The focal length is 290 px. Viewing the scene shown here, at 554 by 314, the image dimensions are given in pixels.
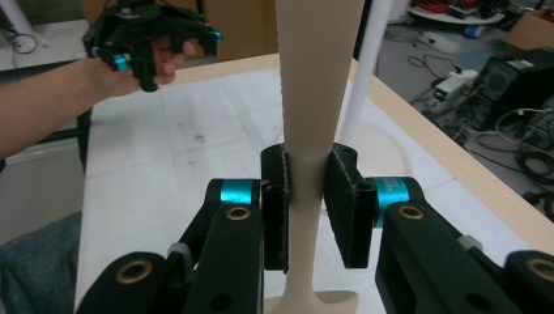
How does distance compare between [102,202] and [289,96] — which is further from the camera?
[102,202]

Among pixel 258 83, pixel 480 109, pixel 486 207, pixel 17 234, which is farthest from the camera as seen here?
pixel 480 109

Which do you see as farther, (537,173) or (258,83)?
(537,173)

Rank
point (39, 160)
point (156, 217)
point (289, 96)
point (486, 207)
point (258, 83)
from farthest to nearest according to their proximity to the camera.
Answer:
point (39, 160) → point (258, 83) → point (486, 207) → point (156, 217) → point (289, 96)

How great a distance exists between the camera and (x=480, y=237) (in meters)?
0.353

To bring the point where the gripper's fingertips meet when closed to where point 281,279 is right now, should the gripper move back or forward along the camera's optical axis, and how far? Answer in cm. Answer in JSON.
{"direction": "forward", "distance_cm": 19.9}

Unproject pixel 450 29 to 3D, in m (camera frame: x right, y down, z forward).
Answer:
(1.620, -1.188, 2.633)

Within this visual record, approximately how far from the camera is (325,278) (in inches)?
12.35

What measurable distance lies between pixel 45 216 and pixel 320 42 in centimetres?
137.6

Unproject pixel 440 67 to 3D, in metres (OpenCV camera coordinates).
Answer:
(1.238, -0.672, 2.127)

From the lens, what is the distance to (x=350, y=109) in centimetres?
36.7

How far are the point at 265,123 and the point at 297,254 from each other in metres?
0.380

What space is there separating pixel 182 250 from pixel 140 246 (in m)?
0.316

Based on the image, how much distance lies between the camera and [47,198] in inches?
44.58

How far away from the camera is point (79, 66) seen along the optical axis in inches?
14.57

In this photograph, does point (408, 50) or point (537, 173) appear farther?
point (408, 50)

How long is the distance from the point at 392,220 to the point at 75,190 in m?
1.398

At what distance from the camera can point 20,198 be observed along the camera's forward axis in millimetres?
1129

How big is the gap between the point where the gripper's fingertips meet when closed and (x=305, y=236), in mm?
33

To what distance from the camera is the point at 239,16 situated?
1731mm

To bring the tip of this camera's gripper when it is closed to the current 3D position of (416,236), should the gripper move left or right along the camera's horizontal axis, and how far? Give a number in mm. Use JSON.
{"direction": "right", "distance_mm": 21}

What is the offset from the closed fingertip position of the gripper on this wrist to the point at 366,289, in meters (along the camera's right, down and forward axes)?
(0.088, 0.137, 0.193)

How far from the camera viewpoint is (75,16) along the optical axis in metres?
2.106

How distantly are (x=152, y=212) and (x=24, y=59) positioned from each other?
203.1cm

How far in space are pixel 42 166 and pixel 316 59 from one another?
1573 millimetres

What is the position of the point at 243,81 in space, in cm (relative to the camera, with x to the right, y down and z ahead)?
(-7.0, -15.8, 60.0)

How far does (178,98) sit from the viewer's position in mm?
550
